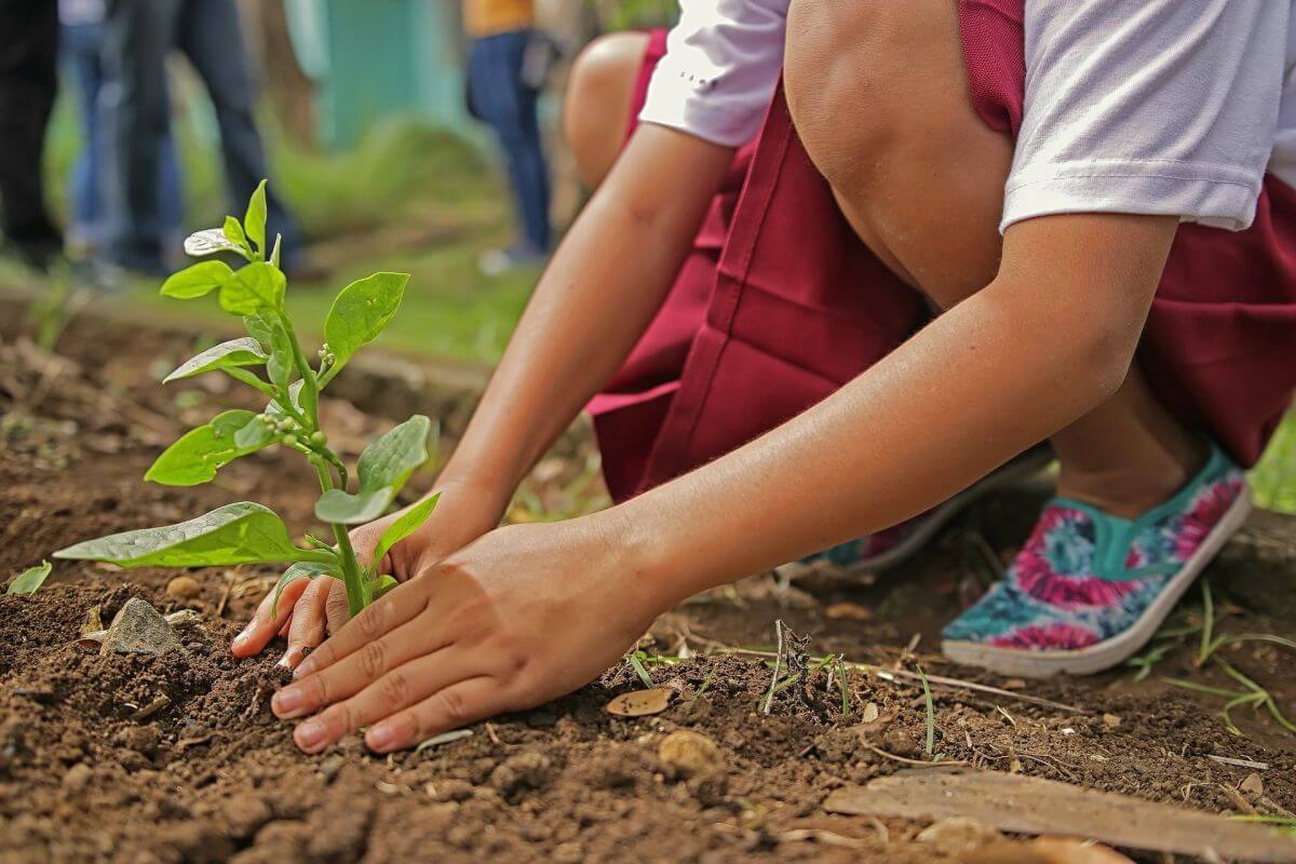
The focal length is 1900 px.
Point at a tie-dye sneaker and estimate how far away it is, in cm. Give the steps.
Position in the image: (1097, 580)
Endpoints: (955, 661), (1249, 489)
Size in pixels = √((1249 - 955)² + (661 - 489)²) = 341 px
Real size ≈ 17.8 cm
Distance = focal length × real size / size in pixels = 1900 × 17.8 / 341 = 99.2 cm
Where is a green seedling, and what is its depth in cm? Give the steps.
Position in the image: (277, 427)
Endpoints: (265, 186), (277, 609)
Size in pixels = √((277 - 265)² + (609 - 186)²) = 423 px
Real size ≈ 16.6 cm
Distance = focal length × real size / size in pixels = 1900 × 16.6 / 423 = 74.6 cm
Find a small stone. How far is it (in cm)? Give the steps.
Position in the image: (958, 835)
Endpoints: (918, 836), (1002, 835)
Size in pixels = √((1002 - 918)² + (836 - 835)²) = 84 px
Real size ≈ 3.1 cm
Distance = focal length × real size / size in pixels = 1900 × 3.1 / 84 = 70.1 cm
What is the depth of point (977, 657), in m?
0.969
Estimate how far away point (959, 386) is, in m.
0.742
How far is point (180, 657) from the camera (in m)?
0.812
